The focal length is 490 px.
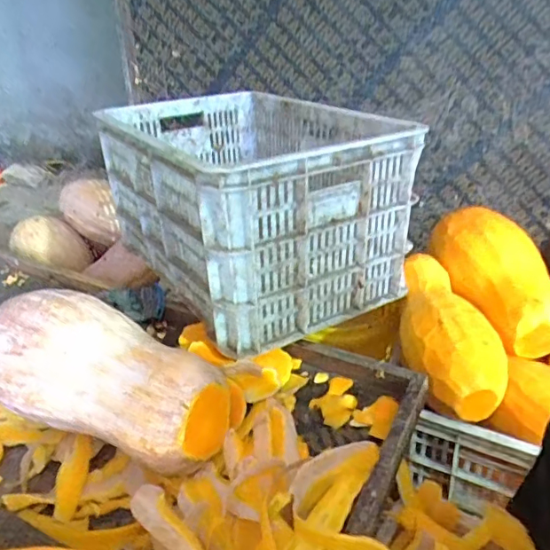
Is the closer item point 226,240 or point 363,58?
point 226,240

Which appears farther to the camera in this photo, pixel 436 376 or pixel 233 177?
pixel 436 376

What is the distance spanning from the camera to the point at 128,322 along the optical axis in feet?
2.110

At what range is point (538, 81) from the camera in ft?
4.253

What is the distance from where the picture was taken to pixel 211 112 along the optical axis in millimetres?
1175

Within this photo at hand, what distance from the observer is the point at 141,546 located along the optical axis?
51.4 cm

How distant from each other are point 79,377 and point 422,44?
1.282 meters

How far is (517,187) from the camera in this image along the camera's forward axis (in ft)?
4.510

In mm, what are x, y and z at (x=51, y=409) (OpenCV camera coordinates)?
(-264, 159, 585)

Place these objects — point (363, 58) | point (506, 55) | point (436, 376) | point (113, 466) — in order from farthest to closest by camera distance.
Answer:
point (363, 58)
point (506, 55)
point (436, 376)
point (113, 466)

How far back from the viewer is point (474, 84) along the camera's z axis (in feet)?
4.403

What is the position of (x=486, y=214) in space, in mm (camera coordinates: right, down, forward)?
(393, -113, 920)

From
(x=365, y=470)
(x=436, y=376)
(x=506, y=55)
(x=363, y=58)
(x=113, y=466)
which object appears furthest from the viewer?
(x=363, y=58)

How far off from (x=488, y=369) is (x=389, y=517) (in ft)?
0.801

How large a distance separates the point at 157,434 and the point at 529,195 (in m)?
1.252

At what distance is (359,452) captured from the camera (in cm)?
55.5

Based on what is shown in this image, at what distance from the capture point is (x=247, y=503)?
53.1cm

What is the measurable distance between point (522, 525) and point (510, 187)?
104.7 cm

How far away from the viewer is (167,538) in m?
0.488

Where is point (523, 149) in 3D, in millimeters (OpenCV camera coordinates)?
(683, -345, 1358)

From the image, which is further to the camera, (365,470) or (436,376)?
(436,376)

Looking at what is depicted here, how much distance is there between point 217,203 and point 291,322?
223 mm

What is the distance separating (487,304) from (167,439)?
57.5cm
